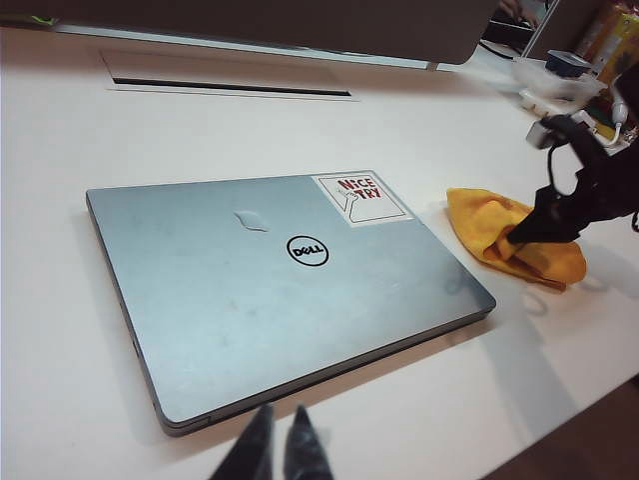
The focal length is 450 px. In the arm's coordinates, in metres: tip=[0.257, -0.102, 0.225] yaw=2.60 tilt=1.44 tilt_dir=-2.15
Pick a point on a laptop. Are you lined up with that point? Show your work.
Laptop: pixel (263, 287)
Where the gripper would land if lowered straight down: below the picture
Error right in the picture ~ -0.002 m
Error up in the picture ~ 0.222 m
Picture right, in the arm's axes = (cos(yaw), sin(yaw)) = (cos(2.60), sin(2.60)) = (-0.857, 0.516)
Picture up, in the arm's axes = (-sin(yaw), cos(yaw)) = (-0.516, -0.857)
Move = error right * picture right + error up * picture up = -0.002 * (-0.857, 0.516) + 0.222 * (-0.516, -0.857) = (-0.113, -0.191) m
Goal = tip + move = (0.257, -0.102) + (-0.113, -0.191) = (0.144, -0.293) m
Distance to move = sqrt((-0.113)**2 + (-0.191)**2) = 0.222 m
Lined up (within 0.02 m)? 0.222 >= 0.02, so no
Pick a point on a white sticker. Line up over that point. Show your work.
White sticker: pixel (360, 197)
Where the gripper would land if lowered straight down: below the picture
Error right in the picture ~ 0.089 m
Error up in the picture ~ 0.393 m
Picture right, in the arm's axes = (cos(yaw), sin(yaw)) = (cos(2.60), sin(2.60)) = (-0.857, 0.516)
Picture up, in the arm's axes = (-sin(yaw), cos(yaw)) = (-0.516, -0.857)
Move = error right * picture right + error up * picture up = 0.089 * (-0.857, 0.516) + 0.393 * (-0.516, -0.857) = (-0.279, -0.291) m
Goal = tip + move = (0.257, -0.102) + (-0.279, -0.291) = (-0.022, -0.393) m
Distance to move = sqrt((-0.279)**2 + (-0.291)**2) = 0.403 m
Lined up to begin with (within 0.02 m)? 0.403 >= 0.02, so no
